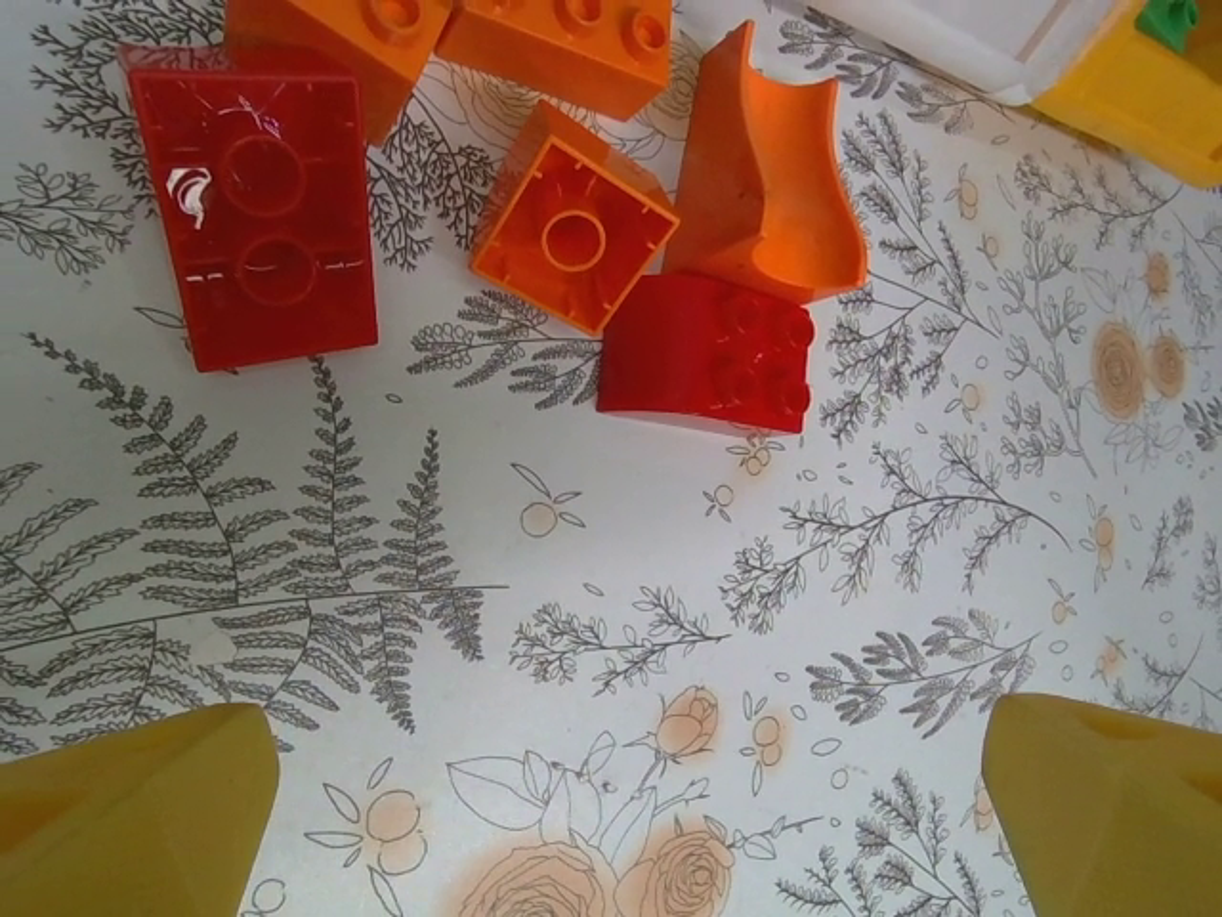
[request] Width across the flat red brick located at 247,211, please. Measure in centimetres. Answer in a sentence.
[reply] The physical width of the flat red brick located at 247,211 comes out to 3.2 centimetres.
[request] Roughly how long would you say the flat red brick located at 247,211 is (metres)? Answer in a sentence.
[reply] The longest measurement of the flat red brick located at 247,211 is around 0.047 metres.
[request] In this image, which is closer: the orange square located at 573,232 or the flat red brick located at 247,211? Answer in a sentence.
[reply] Comparing how far the orange square located at 573,232 and the flat red brick located at 247,211 are from the camera, the nearer is the flat red brick.
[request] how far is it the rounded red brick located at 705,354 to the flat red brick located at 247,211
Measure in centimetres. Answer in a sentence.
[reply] Between the rounded red brick located at 705,354 and the flat red brick located at 247,211, the distance is 9.5 centimetres.
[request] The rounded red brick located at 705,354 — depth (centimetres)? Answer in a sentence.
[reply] From where the picture was taken, the rounded red brick located at 705,354 is about 16.9 centimetres away.
